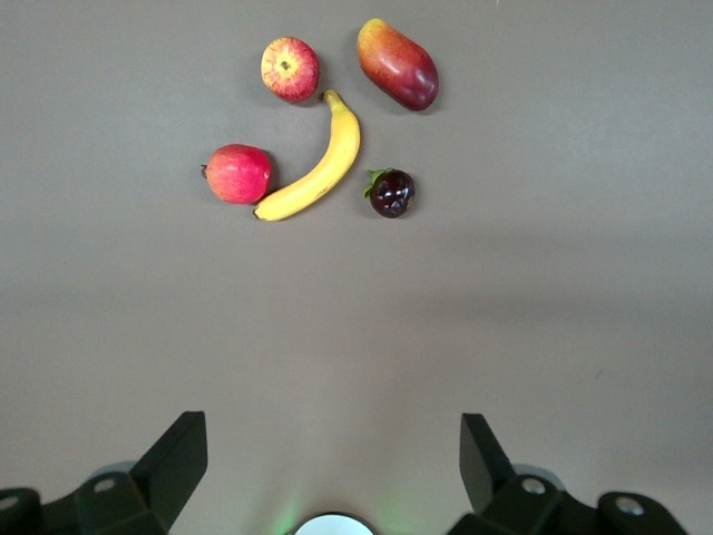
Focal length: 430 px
- Which is nearer to the camera, would you say: the point at [94, 220] or the point at [214, 155]?
- the point at [214, 155]
- Estimate how far from the lens the point at [565, 69] is. I need it in inches.
- roughly 21.5 inches
- How far from the camera would you say the point at [485, 184] is? I need it in inches.
- roughly 22.9 inches
- Measured from the camera, is the point at [104, 407] farther than the point at [456, 187]?
- yes
- For this image, determine the depth of the point at [404, 327]. I need it in inches.
- roughly 24.8 inches
- So how far is the point at [94, 220] from the point at [456, 187]? I need it in inches.
- roughly 20.2 inches
- I'm wondering how far the point at [214, 155] is from the point at [104, 407]. I need it in inches.
- roughly 17.6 inches
